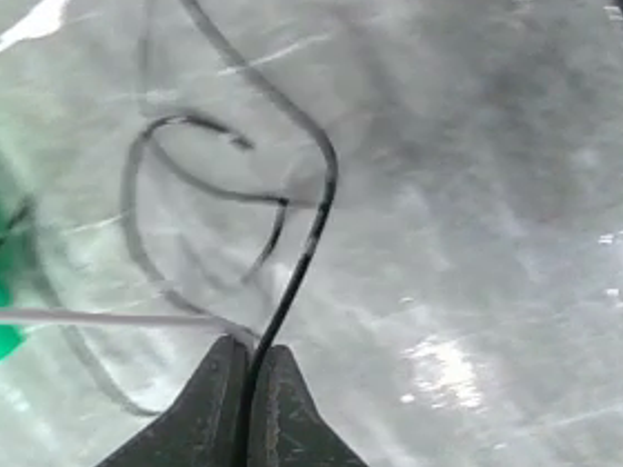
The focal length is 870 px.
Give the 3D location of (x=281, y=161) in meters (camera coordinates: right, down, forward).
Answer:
(-0.007, -0.016, 0.198)

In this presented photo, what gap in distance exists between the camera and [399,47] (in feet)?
0.58

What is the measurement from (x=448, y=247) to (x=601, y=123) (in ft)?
0.14

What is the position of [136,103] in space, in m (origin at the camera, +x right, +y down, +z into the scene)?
(-0.042, -0.031, 0.208)

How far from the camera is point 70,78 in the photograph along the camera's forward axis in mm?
213

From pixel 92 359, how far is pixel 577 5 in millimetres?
163

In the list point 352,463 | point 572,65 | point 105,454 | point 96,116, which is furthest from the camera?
point 105,454

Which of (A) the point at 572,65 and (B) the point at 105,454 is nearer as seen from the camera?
(A) the point at 572,65

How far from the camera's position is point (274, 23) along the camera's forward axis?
0.607ft

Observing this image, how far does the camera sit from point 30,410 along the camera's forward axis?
271 mm

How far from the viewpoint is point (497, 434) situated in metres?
0.20

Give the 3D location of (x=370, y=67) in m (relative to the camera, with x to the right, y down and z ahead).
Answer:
(0.012, -0.034, 0.180)

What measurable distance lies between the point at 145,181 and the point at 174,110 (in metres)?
0.02

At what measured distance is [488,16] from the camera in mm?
167

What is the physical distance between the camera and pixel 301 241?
8.03 inches

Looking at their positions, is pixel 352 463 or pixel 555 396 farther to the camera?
pixel 555 396

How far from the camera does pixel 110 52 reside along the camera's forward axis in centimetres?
20.5

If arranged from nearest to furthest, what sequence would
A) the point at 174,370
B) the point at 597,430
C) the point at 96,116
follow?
the point at 597,430 → the point at 96,116 → the point at 174,370

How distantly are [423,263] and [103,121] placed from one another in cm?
8.6

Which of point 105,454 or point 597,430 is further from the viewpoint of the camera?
point 105,454

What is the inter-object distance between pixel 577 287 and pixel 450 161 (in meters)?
0.04

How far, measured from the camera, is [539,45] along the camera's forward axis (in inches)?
6.50
